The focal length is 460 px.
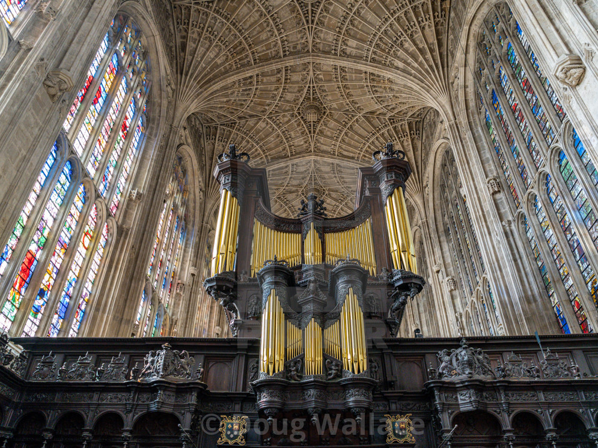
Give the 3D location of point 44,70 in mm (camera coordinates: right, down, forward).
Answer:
(-5838, -3522, 10780)

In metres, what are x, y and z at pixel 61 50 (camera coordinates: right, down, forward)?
(-5.82, -4.25, 11.50)

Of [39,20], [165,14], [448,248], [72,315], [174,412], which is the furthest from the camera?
[448,248]

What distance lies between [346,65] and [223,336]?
18032 millimetres

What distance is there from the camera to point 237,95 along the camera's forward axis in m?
25.1

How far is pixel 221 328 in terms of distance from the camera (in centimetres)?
2986

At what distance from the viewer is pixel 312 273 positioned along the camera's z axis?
1058 centimetres

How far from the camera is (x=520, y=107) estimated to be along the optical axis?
15780 mm

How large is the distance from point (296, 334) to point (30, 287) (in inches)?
293

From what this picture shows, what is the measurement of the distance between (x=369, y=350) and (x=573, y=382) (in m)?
3.90

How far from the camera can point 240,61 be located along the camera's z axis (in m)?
23.7

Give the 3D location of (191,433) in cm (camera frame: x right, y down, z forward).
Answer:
(-198, 387, 859)

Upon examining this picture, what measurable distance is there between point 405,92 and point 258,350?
18230 mm

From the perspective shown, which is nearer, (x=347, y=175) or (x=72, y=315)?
(x=72, y=315)

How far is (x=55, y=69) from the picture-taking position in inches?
438

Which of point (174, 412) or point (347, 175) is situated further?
point (347, 175)

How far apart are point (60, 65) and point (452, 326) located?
20003 mm

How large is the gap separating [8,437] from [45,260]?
521 centimetres

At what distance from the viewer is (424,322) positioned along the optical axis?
28345 millimetres

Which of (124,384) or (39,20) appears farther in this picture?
(39,20)

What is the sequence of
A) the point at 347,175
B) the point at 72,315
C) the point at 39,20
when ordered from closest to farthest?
the point at 39,20
the point at 72,315
the point at 347,175

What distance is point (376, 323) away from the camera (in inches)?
405

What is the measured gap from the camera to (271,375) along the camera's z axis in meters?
8.37
